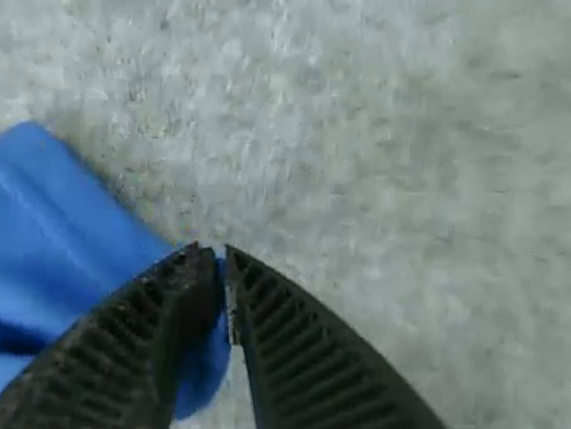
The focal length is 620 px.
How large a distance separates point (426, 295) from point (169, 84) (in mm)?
98

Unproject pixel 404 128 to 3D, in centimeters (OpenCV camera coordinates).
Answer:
(3.5, -2.5, 18.4)

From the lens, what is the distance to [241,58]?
0.17 metres

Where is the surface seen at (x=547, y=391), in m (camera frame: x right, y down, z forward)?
(0.080, 0.054, 0.201)

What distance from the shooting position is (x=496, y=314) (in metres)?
0.20

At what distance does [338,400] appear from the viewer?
0.304 feet

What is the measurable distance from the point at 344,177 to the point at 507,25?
2.58 inches

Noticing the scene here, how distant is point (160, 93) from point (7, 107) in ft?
0.14

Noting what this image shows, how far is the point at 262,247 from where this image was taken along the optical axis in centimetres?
17.9

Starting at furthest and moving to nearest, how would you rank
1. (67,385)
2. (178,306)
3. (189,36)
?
(189,36) → (178,306) → (67,385)

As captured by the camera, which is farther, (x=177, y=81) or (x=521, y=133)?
(x=521, y=133)

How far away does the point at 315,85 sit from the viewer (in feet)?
0.58

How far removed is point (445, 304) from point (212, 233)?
73mm

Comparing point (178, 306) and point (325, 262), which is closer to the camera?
point (178, 306)

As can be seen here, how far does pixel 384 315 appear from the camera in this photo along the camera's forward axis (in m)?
0.19

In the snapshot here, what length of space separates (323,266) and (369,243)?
1.5cm

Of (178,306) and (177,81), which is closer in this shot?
(178,306)

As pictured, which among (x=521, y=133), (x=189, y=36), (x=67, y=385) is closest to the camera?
(x=67, y=385)

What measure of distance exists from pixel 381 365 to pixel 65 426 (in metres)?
0.05

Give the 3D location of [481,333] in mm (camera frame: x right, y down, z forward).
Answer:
(59, 36, 194)

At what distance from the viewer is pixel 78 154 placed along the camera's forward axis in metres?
0.17

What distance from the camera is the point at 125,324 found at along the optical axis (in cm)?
10.8

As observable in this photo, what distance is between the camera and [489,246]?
0.632 ft
